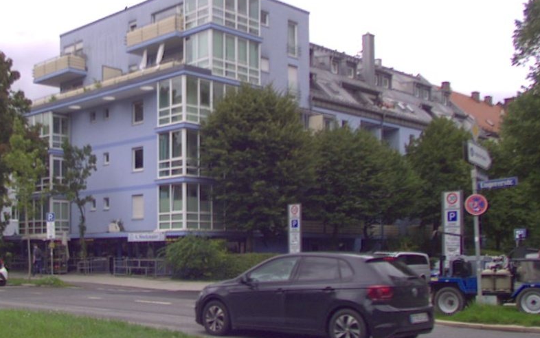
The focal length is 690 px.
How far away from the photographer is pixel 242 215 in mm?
35423

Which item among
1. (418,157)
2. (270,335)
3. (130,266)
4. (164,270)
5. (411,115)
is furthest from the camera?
(411,115)

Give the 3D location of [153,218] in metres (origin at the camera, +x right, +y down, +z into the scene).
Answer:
(-6.69, 2.71, 38.98)

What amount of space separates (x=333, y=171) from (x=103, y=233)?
47.4 feet

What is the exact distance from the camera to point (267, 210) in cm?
3474

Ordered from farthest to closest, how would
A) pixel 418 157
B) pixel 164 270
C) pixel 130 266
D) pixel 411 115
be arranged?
pixel 411 115, pixel 418 157, pixel 130 266, pixel 164 270

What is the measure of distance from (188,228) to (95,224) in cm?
966

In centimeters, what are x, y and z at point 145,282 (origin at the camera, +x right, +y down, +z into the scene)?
(-602, 532, 3261)

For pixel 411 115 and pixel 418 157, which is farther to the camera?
pixel 411 115

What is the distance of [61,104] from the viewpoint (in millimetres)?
42701

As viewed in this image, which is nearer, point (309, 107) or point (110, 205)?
point (110, 205)

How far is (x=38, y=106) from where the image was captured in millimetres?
46986

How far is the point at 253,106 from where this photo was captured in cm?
3477

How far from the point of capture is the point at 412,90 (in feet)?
210

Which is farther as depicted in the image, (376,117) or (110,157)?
(376,117)

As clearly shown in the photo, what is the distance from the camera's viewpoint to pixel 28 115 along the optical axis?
45.3 metres

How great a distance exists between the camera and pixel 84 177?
128ft

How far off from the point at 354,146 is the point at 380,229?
13.3 metres

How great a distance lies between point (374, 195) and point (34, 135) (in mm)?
19842

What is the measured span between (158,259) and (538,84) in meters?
18.9

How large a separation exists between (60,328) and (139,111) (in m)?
33.1

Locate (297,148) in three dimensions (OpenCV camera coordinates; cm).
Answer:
(131, -100, 3608)

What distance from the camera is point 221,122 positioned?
35.0 metres
